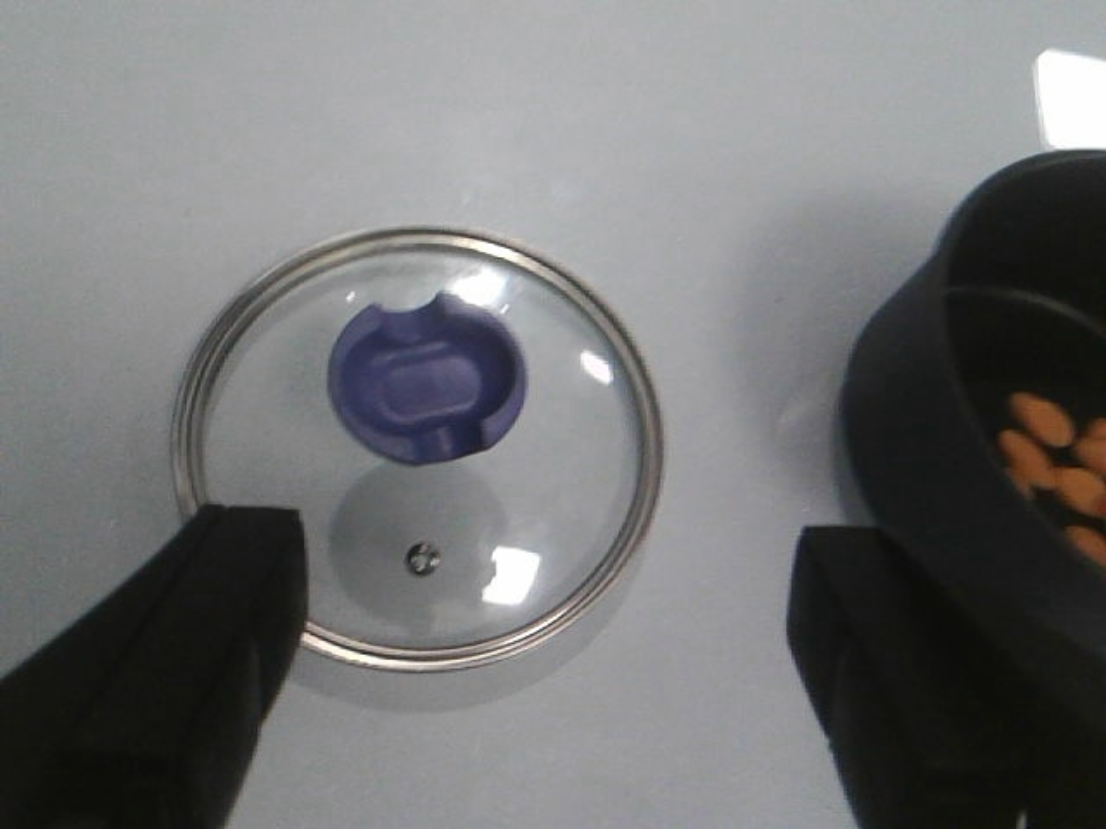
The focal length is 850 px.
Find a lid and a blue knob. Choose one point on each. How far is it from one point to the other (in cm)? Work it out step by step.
Lid: at (413, 449), depth ≈ 25.2 cm
Blue knob: at (425, 382), depth ≈ 26.4 cm
Offset in the image plane ≈ 2.0 cm
Depth offset = 26.4 − 25.2 = 1.2 cm
Distance = √(offset in the image plane² + depth offset²) = √(2.0² + 1.2²) = 2.3 cm
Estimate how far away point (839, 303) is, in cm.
36.0
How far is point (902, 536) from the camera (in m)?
0.303
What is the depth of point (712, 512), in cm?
31.6
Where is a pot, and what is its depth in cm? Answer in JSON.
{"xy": [968, 432], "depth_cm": 24.5}
